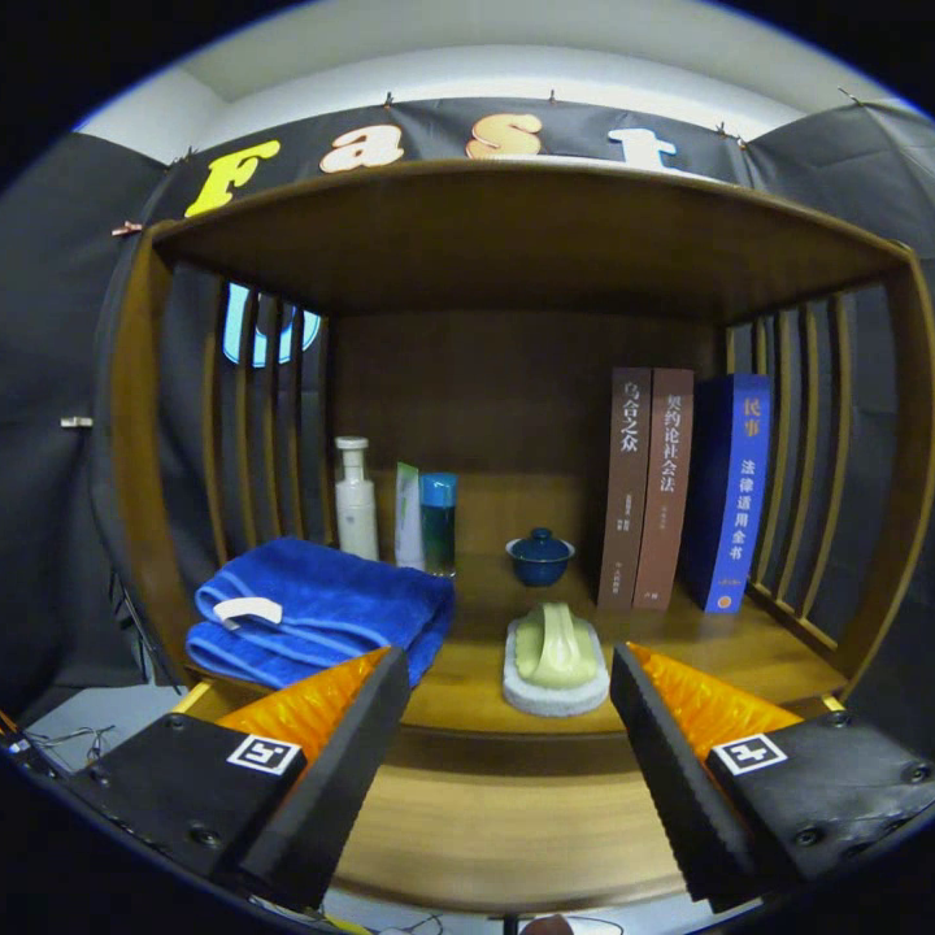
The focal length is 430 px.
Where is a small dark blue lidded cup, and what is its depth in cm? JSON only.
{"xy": [540, 555], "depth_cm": 44.4}
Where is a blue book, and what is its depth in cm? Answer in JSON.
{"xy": [733, 487], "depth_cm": 36.2}
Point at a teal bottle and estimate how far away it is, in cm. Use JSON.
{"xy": [439, 522], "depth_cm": 44.2}
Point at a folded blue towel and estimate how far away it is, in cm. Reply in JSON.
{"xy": [317, 610], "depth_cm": 27.0}
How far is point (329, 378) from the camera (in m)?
0.514
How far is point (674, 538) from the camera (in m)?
0.389
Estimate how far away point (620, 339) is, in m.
0.513
